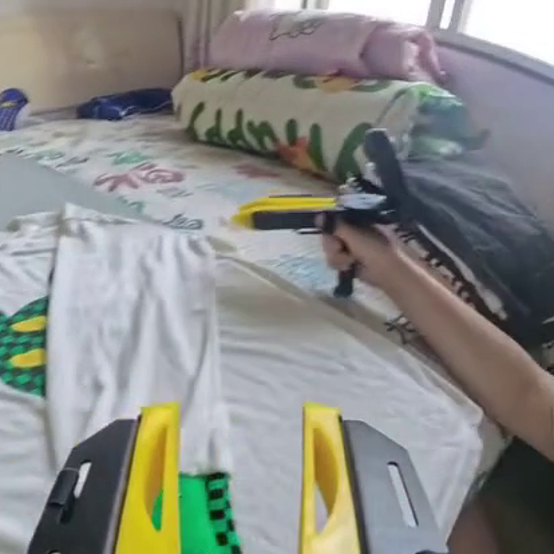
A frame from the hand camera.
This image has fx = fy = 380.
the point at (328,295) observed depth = 25.8 inches
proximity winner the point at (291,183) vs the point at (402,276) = The point at (402,276)
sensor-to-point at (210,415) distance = 14.5 inches
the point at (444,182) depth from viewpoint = 30.1 inches
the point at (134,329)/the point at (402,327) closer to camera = The point at (134,329)
